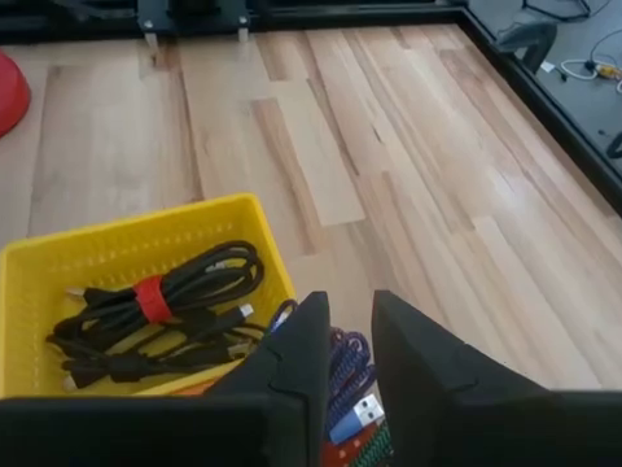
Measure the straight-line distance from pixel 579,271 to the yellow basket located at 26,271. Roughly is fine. 417 millimetres
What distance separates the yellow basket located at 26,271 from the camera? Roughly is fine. 245 millimetres
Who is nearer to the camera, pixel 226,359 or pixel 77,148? pixel 226,359
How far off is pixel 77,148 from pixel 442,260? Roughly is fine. 342 millimetres
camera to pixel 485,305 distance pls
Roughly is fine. 332 millimetres
